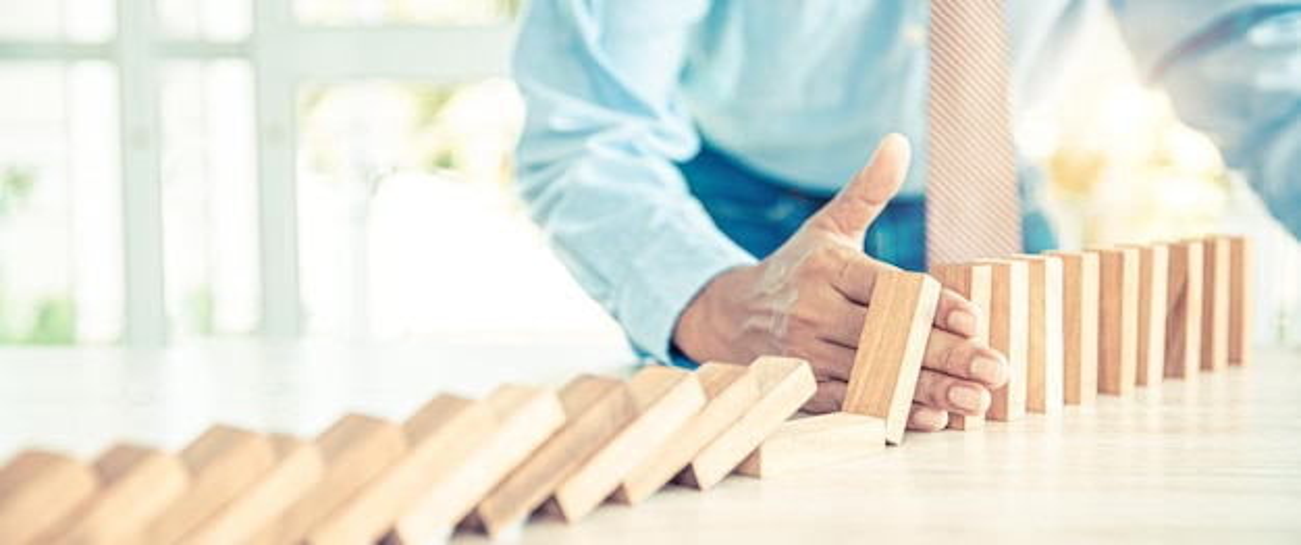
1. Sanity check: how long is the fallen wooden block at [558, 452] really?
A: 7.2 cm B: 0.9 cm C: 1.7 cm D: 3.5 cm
A: 7.2 cm
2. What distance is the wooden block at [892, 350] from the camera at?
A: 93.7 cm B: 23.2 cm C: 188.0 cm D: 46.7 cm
A: 93.7 cm
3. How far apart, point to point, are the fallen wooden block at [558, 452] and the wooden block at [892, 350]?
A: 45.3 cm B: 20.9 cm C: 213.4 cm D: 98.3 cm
B: 20.9 cm
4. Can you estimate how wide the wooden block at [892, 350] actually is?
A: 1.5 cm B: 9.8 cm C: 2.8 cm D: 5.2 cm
C: 2.8 cm
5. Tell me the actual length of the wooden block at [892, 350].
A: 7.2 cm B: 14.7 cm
A: 7.2 cm
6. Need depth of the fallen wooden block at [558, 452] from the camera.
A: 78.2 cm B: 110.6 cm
A: 78.2 cm
